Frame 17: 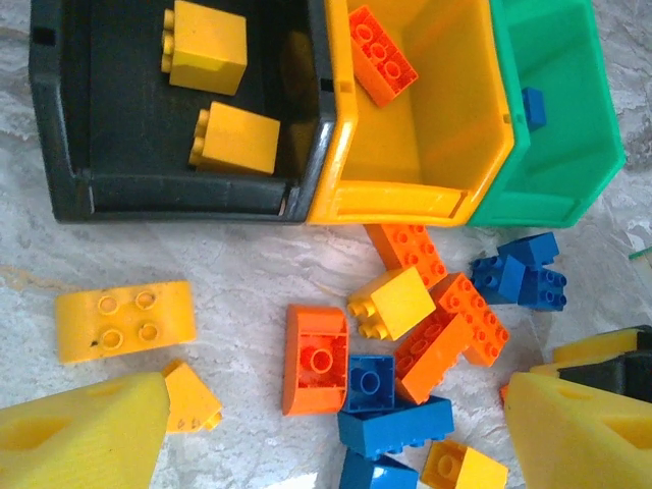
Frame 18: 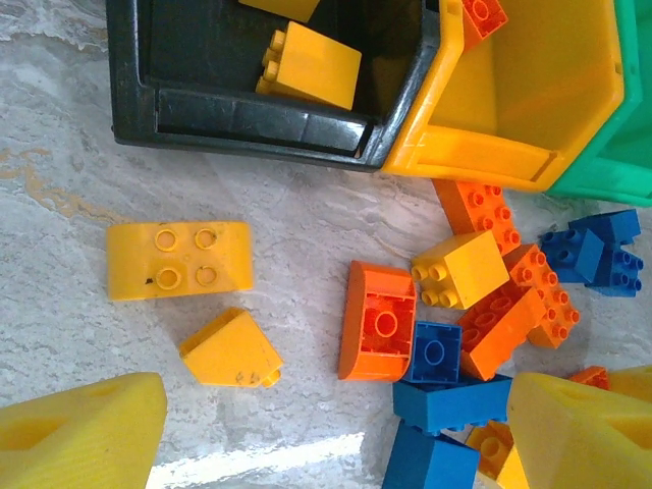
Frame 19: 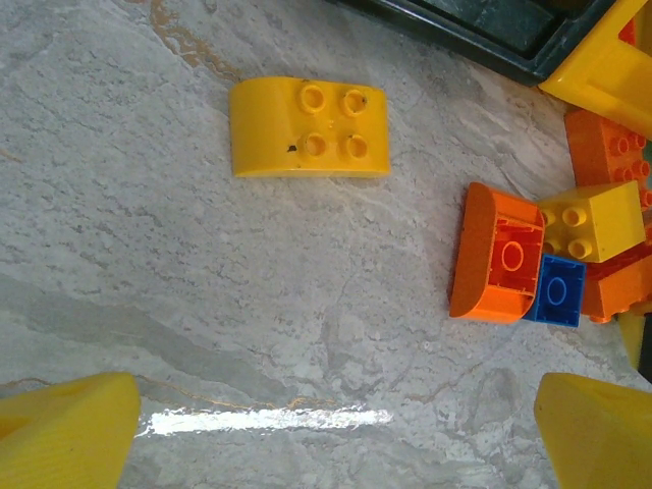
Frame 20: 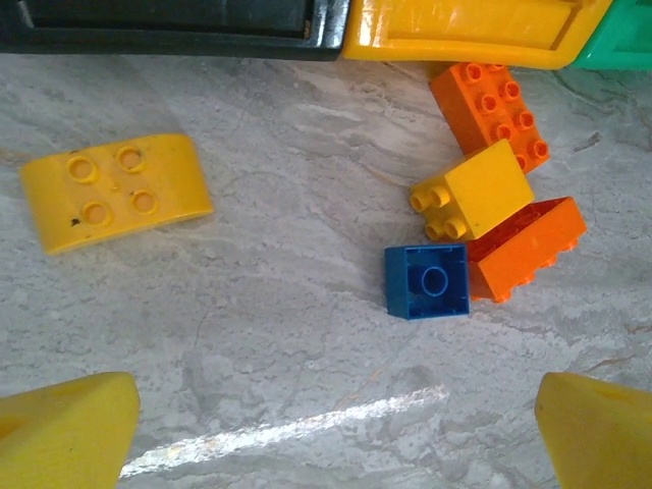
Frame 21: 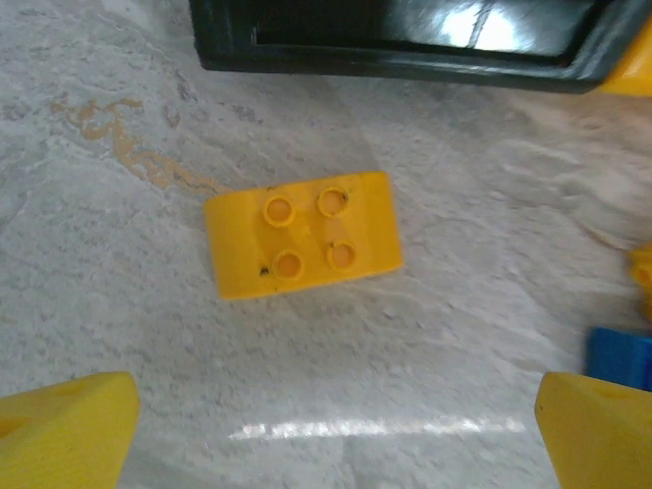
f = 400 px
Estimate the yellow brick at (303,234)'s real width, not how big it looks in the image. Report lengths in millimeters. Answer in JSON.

{"estimate_mm": 31}

